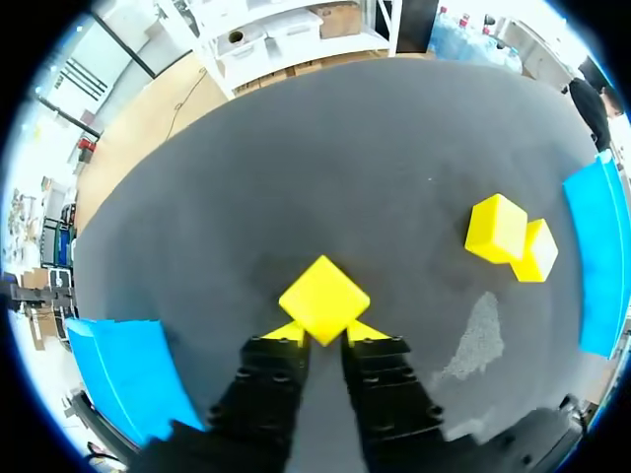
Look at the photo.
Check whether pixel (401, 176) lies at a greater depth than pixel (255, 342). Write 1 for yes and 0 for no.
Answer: 1
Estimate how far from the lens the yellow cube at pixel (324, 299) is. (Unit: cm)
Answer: 9.6 cm
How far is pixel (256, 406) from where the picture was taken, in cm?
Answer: 4.9 cm
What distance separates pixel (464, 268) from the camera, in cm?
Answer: 11.1 cm
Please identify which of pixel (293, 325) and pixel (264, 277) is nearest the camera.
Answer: pixel (293, 325)
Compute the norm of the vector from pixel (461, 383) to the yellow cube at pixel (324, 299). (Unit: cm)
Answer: 12.5 cm
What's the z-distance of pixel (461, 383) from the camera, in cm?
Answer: 9.9 cm
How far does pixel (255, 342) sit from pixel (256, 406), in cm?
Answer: 3.6 cm
